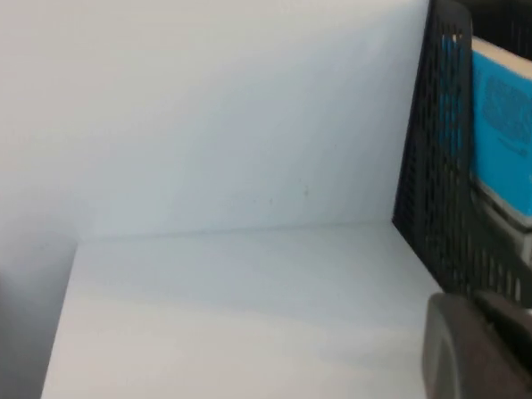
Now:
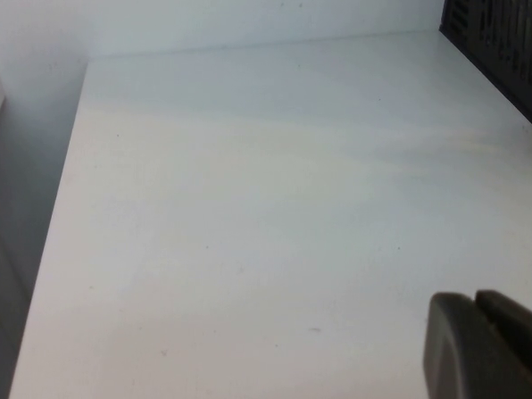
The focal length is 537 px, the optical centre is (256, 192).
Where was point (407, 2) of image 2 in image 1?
[363, 199]
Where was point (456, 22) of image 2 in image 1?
[405, 219]
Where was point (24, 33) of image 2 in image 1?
[23, 220]
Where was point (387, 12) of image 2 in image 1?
[346, 207]
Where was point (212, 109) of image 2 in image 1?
[189, 301]
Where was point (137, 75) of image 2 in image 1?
[122, 260]
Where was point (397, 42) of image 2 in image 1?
[355, 233]
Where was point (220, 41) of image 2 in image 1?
[199, 227]
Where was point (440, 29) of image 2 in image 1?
[392, 221]
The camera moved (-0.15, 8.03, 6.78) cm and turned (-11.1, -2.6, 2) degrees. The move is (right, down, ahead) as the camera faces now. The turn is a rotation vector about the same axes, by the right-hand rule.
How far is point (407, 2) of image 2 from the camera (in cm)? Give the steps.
In image 1: (363, 199)
Lens distortion: small
With the camera's turn undone = (363, 199) rotated by (11.1, 2.6, -2) degrees = (389, 89)
Disparity in y = 89 − 2 = 87 px
Pixels from centre = 89 − 192 = -103 px
Depth = (focal length × move down − pixels from centre × move ahead) / disparity = (537 × 8.03 − (-103) × 6.78) / 87 = (4312.11 − (-698.34)) / 87 = 5010.45 / 87 = 57.6 cm
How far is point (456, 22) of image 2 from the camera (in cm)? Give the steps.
In image 1: (405, 219)
Lens distortion: small
With the camera's turn undone = (405, 219) rotated by (11.1, 2.6, -2) degrees = (432, 108)
Disparity in y = 108 − 22 = 86 px
Pixels from centre = 108 − 192 = -84 px
Depth = (focal length × move down − pixels from centre × move ahead) / disparity = (537 × 8.03 − (-84) × 6.78) / 86 = (4312.11 − (-569.52)) / 86 = 4881.63 / 86 = 56.8 cm
